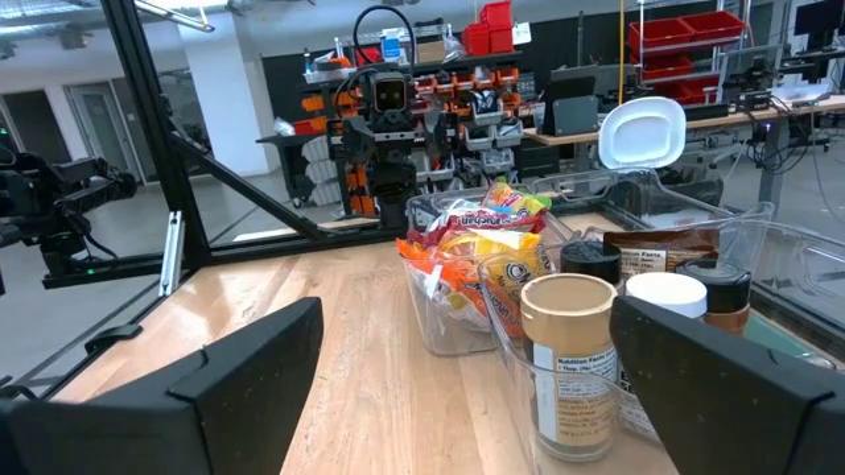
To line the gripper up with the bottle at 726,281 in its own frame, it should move 18.0 centimeters right and 6.3 centimeters down.
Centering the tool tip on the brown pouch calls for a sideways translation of 16.2 centimeters right.
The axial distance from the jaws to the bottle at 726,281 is 14.7 centimeters.
